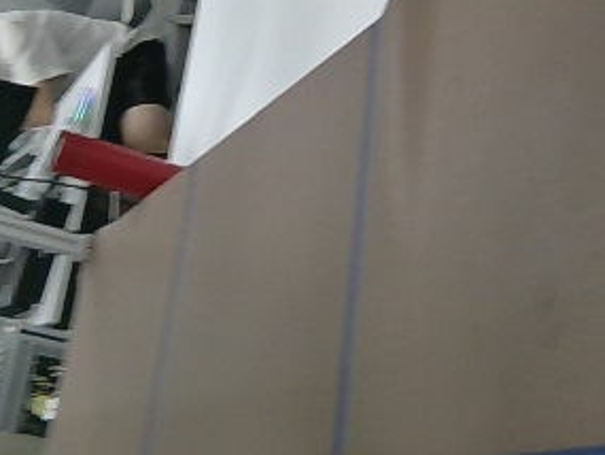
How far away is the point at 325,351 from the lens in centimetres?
81.0

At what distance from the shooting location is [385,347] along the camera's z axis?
73.4 cm

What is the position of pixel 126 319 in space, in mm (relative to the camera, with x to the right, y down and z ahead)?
(-231, 120, 1291)

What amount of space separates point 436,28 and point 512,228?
0.22m

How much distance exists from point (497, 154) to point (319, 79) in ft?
1.06

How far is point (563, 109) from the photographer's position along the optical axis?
62.4cm

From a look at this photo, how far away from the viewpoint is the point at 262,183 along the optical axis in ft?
3.33

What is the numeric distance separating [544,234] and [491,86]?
139 mm

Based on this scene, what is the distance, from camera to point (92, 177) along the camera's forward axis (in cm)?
142.3

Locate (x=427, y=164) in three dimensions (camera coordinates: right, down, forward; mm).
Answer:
(95, -48, 748)

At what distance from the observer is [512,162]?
25.86 inches

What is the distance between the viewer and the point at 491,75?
704 millimetres

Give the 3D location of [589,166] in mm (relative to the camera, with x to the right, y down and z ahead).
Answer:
(171, -37, 592)

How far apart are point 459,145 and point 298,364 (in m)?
0.25

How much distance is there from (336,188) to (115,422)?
0.51 metres

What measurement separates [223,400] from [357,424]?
0.810 feet

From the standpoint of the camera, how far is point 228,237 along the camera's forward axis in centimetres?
105.9

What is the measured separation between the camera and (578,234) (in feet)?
1.92
